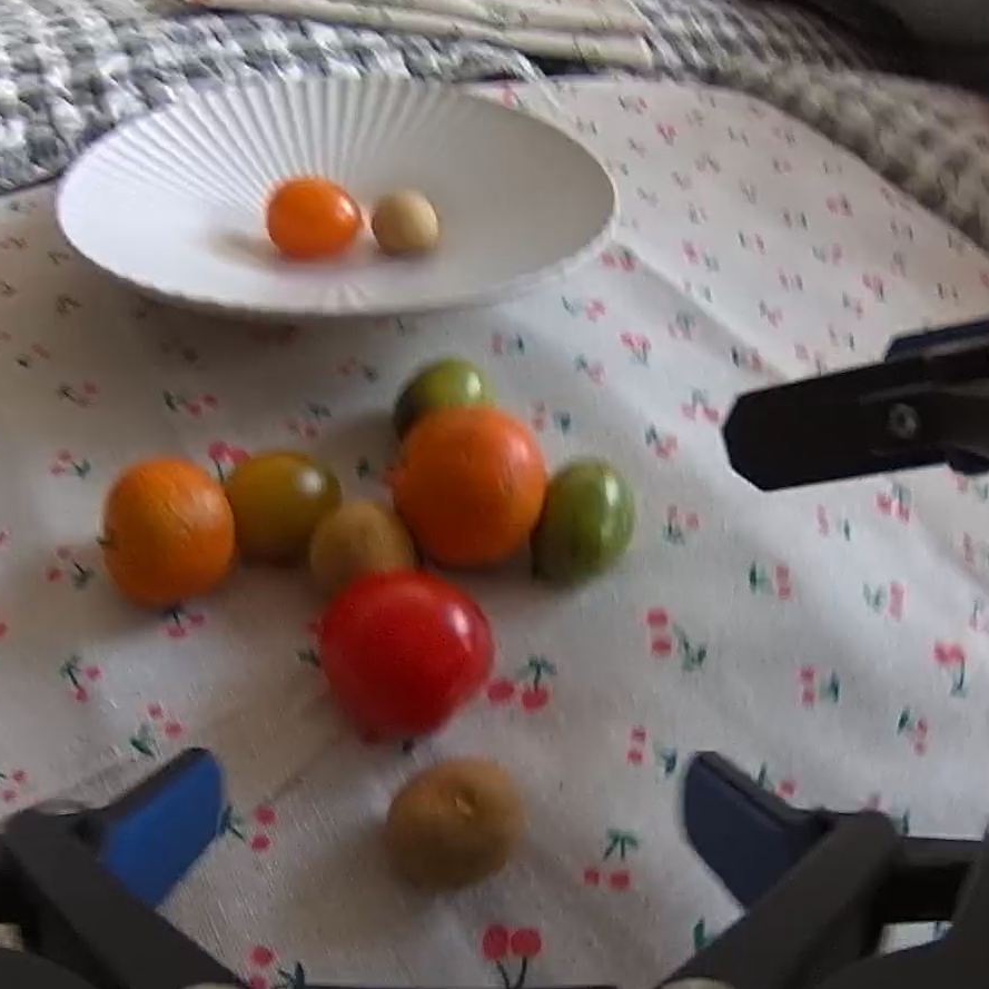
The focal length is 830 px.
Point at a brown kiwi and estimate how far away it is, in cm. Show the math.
Location: (454, 837)
Edges: (385, 847), (521, 800)
Span in the image = √((521 − 385)² + (847 − 800)²) = 144 px
Actual span ≈ 2.9 cm
Depth = focal length × actual span / span in the image = 830 × 2.9 / 144 = 16.7 cm
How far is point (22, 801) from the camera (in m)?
0.167
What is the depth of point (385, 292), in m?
0.282
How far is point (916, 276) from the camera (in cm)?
35.2
